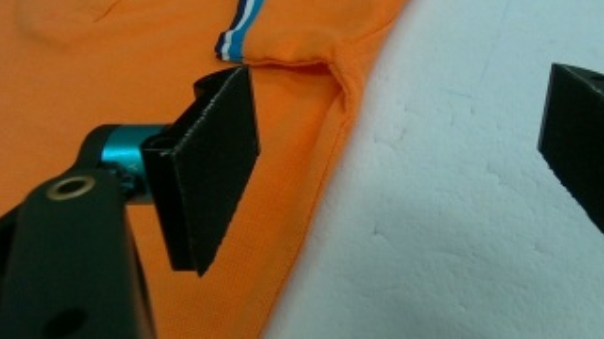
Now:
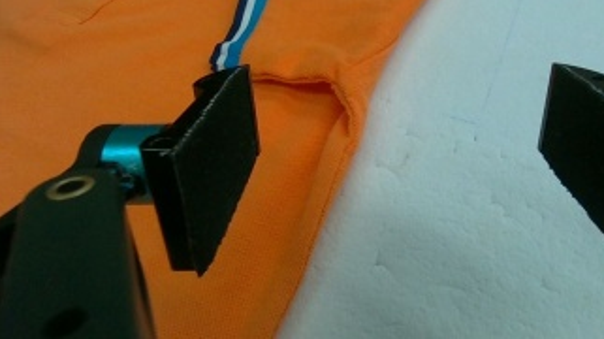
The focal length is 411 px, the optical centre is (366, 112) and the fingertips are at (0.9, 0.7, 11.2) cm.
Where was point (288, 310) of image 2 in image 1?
[288, 276]
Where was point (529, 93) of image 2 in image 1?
[526, 65]
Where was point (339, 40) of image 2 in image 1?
[337, 23]
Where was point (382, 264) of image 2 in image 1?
[380, 233]
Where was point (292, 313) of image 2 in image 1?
[293, 280]
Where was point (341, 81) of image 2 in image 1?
[337, 61]
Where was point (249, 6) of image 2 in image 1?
out of view
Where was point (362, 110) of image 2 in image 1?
[358, 87]
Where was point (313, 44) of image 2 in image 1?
[311, 27]
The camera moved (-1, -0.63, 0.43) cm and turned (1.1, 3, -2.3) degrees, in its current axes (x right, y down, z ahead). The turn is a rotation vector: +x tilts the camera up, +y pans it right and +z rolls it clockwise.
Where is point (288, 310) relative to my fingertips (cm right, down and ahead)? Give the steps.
Match in image 1: (288, 276)
Lens distortion: small
With the camera's turn undone = (288, 276) rotated by (-1.1, -3, 2.3) degrees = (258, 283)
Shift in x = 258 - 288 = -30 px
Pixels from centre = 258 - 366 = -108 px
Depth = (focal length · move right - pixels from centre · move ahead) / shift = (411 · (-1) - (-108) · 0.43) / (-30) = (-411 - (-46.44)) / (-30) = -364.56 / (-30) = 12.2 cm
Right of the camera = (x - centre x) · depth / focal length = (288 - 366) · 12.2 / 411 = -2.3 cm
Down from the camera = (y - centre y) · depth / focal length = (310 - 112) · 12.2 / 411 = 5.9 cm
From the fingertips = (right, down, depth) - fingertips = (-2.3, 5.9, 12.2) - (0.9, 0.7, 11.2) = (-3.2, 5.2, 1.0) cm
Between the fingers? no
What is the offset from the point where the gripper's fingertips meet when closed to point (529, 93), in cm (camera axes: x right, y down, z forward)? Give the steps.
Match in image 1: (526, 65)
Lens distortion: small
With the camera's turn undone = (526, 65) rotated by (-1.1, -3, 2.3) degrees = (503, 80)
Shift in x = 503 - 529 = -26 px
Pixels from centre = 503 - 366 = 137 px
Depth = (focal length · move right - pixels from centre · move ahead) / shift = (411 · (-1) - 137 · 0.43) / (-26) = (-411 - 58.91) / (-26) = -469.91 / (-26) = 18.1 cm
Right of the camera = (x - centre x) · depth / focal length = (529 - 366) · 18.1 / 411 = 7.2 cm
Down from the camera = (y - centre y) · depth / focal length = (93 - 112) · 18.1 / 411 = -0.8 cm
From the fingertips = (right, down, depth) - fingertips = (7.2, -0.8, 18.1) - (0.9, 0.7, 11.2) = (6.3, -1.5, 6.9) cm
Between the fingers? no
